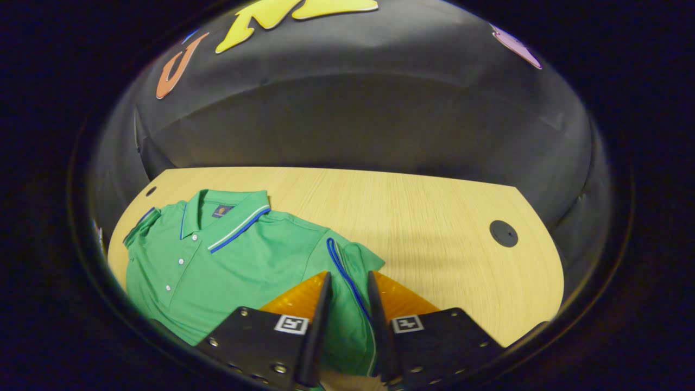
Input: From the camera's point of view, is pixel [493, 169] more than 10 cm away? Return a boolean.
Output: true
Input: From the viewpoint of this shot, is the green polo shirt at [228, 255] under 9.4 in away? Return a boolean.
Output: true
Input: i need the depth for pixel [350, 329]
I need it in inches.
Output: approx. 3.9 in
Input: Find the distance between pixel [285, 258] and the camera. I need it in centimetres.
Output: approx. 16.3 cm
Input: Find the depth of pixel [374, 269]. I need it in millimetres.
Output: approx. 145 mm
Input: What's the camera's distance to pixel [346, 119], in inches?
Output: approx. 9.5 in
